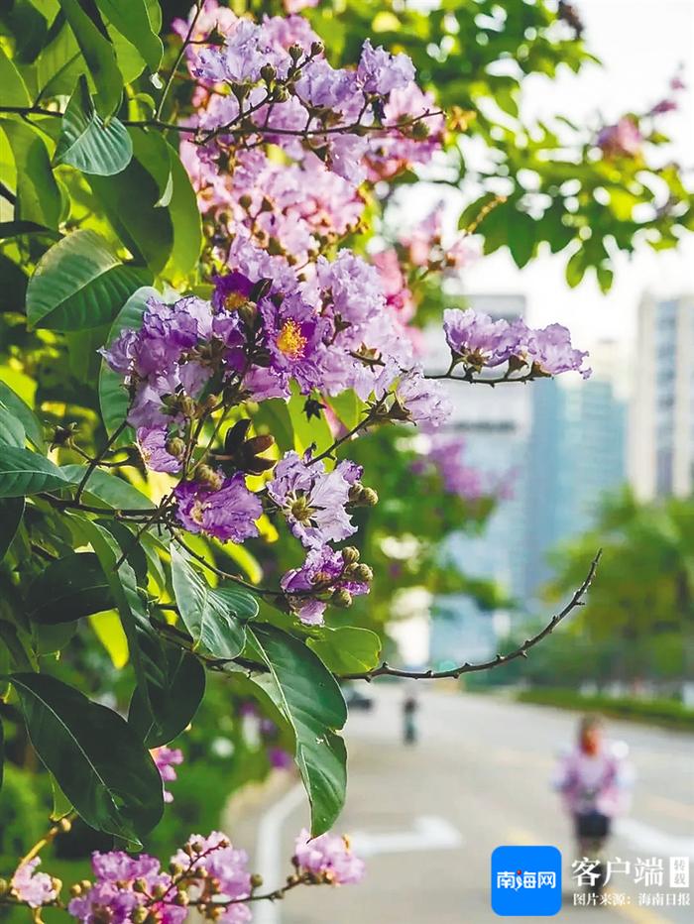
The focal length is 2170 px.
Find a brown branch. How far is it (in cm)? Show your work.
Pixel: (495, 660)
Opposite edges: (338, 678), (582, 605)
Apparent size = sqrt((582 - 338)**2 + (678 - 605)**2) = 255 px
Actual size ~ 19.3 cm
Depth = focal length * actual size / apparent size = 2170 * 19.3 / 255 = 164.2 cm
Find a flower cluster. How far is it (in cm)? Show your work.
Pixel: (511, 344)
Opposite edges: (444, 330), (590, 370)
Apparent size = sqrt((590 - 444)**2 + (370 - 330)**2) = 151 px
Actual size ~ 11.5 cm
Depth = focal length * actual size / apparent size = 2170 * 11.5 / 151 = 165.3 cm
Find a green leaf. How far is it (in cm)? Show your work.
Pixel: (306, 717)
Opposite edges: (273, 626), (338, 814)
Apparent size = sqrt((338 - 273)**2 + (814 - 626)**2) = 199 px
Actual size ~ 14.6 cm
Depth = focal length * actual size / apparent size = 2170 * 14.6 / 199 = 159.2 cm
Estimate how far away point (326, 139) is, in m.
1.80
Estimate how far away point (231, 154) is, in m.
1.88
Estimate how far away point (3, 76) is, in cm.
173.2
